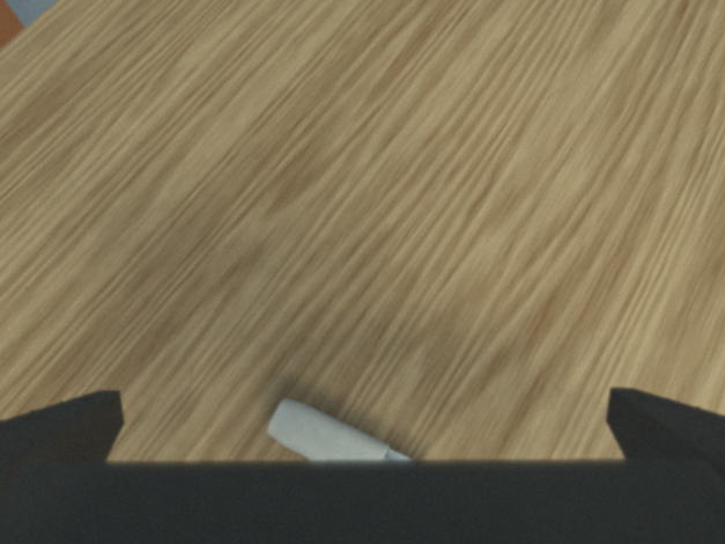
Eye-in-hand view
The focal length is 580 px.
> Which is closest to the camera between point <356, 206> and point <375, 404>?
point <375, 404>
> If I'm looking through this camera, how far away is point <537, 369>? Answer in mm.
191 millimeters
> What's the camera's distance to the plug at <324, 435>? Answer in mm.
174 millimeters
> Now determine: point <316, 413> or point <90, 156>, which is farther from the camera?
point <90, 156>
